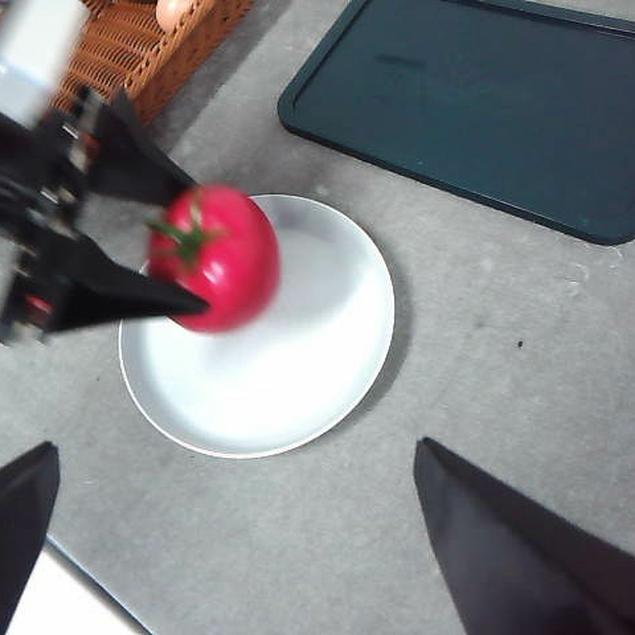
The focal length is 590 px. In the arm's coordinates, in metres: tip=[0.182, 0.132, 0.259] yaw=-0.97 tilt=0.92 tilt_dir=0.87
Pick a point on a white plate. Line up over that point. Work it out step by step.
White plate: pixel (254, 390)
Where the gripper would land: (384, 575)
Gap right in the picture ≈ -0.066 m
Gap up in the picture ≈ 0.108 m
Picture right, in the arm's axes = (cos(yaw), sin(yaw)) = (cos(-0.97), sin(-0.97)) = (0.565, -0.825)
Picture up, in the arm's axes = (-sin(yaw), cos(yaw)) = (0.825, 0.565)
Move = gap right × picture right + gap up × picture up = -0.066 × (0.565, -0.825) + 0.108 × (0.825, 0.565) = (0.052, 0.115) m
New position = tip + move = (0.182, 0.132) + (0.052, 0.115) = (0.234, 0.247) m
Length of the move = √(0.052² + 0.115²) = 0.126 m
Lined up before the move (within 0.02 m)? 0.126 ≥ 0.02, so no
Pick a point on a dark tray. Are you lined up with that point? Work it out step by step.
Dark tray: pixel (509, 105)
Where the gripper would land: (384, 575)
Gap right in the picture ≈ 0.120 m
Gap up in the picture ≈ 0.290 m
Picture right, in the arm's axes = (cos(yaw), sin(yaw)) = (cos(-0.97), sin(-0.97)) = (0.565, -0.825)
Picture up, in the arm's axes = (-sin(yaw), cos(yaw)) = (0.825, 0.565)
Move = gap right × picture right + gap up × picture up = 0.120 × (0.565, -0.825) + 0.290 × (0.825, 0.565) = (0.307, 0.065) m
New position = tip + move = (0.182, 0.132) + (0.307, 0.065) = (0.489, 0.197) m
Length of the move = √(0.307² + 0.065²) = 0.314 m
Lined up (within 0.02 m)? 0.314 ≥ 0.02, so no
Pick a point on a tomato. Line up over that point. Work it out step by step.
Tomato: pixel (213, 241)
Where the gripper would land: (384, 575)
Gap right in the picture ≈ -0.050 m
Gap up in the picture ≈ 0.140 m
Picture right, in the arm's axes = (cos(yaw), sin(yaw)) = (cos(-0.97), sin(-0.97)) = (0.565, -0.825)
Picture up, in the arm's axes = (-sin(yaw), cos(yaw)) = (0.825, 0.565)
Move = gap right × picture right + gap up × picture up = -0.050 × (0.565, -0.825) + 0.140 × (0.825, 0.565) = (0.087, 0.120) m
New position = tip + move = (0.182, 0.132) + (0.087, 0.120) = (0.269, 0.252) m
Length of the move = √(0.087² + 0.120²) = 0.148 m
Lined up before the move (within 0.02 m)? 0.148 ≥ 0.02, so no
